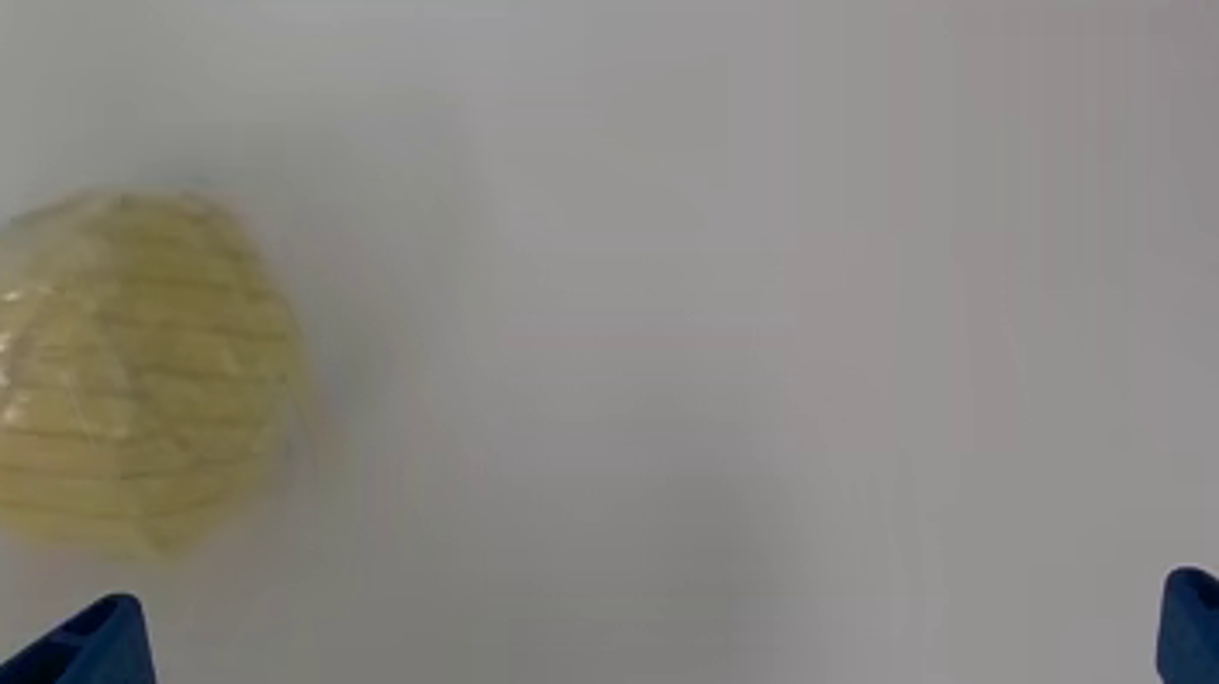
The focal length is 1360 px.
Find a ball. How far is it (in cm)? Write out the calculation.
Pixel: (105, 374)
Edges: (105, 195), (105, 551)
Size in pixels = 551 - 195 = 356 px
Physical size ≈ 6.1 cm
Depth = focal length × physical size / size in pixels = 1360 × 6.1 / 356 = 23.3 cm
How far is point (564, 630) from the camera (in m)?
0.265
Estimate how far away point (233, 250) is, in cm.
24.6
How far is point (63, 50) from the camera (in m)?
0.303
